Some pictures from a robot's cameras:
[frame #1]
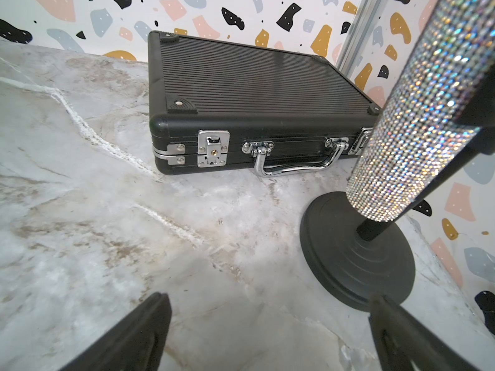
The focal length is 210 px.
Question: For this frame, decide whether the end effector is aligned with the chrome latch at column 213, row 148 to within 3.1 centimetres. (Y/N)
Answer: N

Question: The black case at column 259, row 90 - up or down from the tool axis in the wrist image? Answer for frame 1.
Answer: Up

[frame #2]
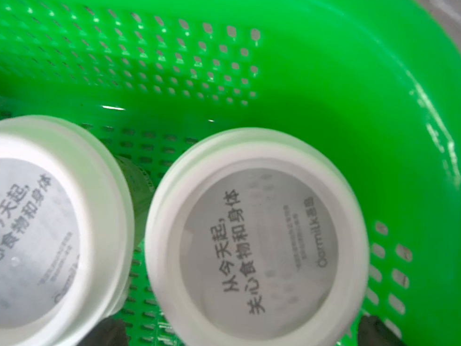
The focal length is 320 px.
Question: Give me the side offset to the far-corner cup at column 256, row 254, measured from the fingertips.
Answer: Right by 0.4 centimetres

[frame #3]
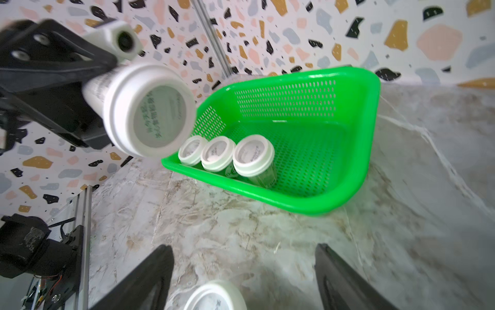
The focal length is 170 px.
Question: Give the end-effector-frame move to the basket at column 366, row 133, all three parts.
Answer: Right by 14.0 centimetres, up by 1.7 centimetres, forward by 12.7 centimetres

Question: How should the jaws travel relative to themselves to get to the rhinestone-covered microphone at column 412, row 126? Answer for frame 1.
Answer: Right by 6.4 centimetres, up by 6.6 centimetres, forward by 3.4 centimetres

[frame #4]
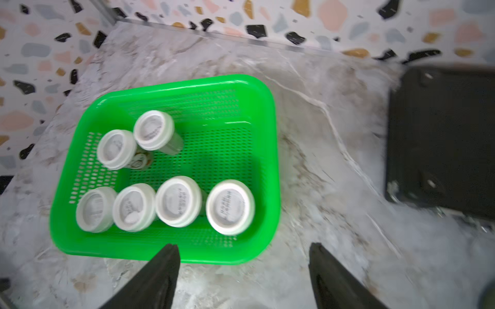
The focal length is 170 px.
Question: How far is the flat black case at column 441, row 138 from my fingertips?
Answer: 31.3 centimetres

